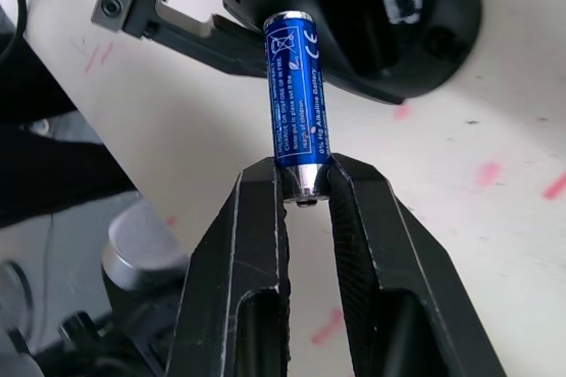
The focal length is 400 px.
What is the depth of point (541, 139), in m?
0.125
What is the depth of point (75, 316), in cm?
40.1
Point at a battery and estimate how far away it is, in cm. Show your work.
Position in the image: (296, 97)
Endpoints: (286, 11), (307, 203)
Apparent size = sqrt((307 - 286)**2 + (203 - 11)**2) = 193 px
Physical size ~ 5.0 cm
Distance = focal length * physical size / apparent size = 400 * 5.0 / 193 = 10.4 cm
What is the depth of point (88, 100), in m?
0.263
